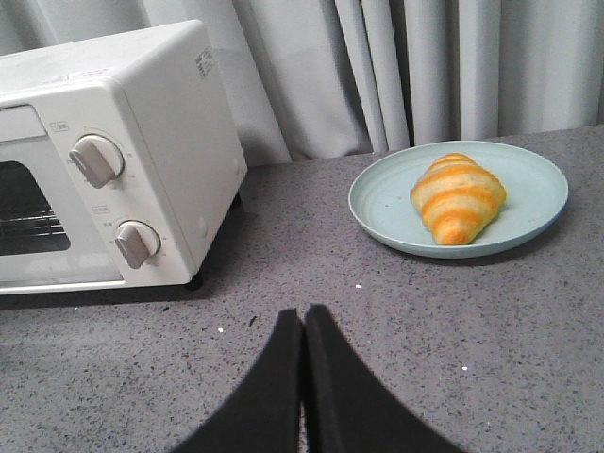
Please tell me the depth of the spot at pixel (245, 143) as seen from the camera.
About 63.1 centimeters.
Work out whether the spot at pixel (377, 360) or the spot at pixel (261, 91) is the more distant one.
The spot at pixel (261, 91) is the farther one.
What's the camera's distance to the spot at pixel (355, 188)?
Around 49.3 centimeters.
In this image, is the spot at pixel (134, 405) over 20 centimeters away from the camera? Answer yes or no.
yes
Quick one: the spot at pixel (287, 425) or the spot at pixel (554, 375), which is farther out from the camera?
The spot at pixel (554, 375) is further.
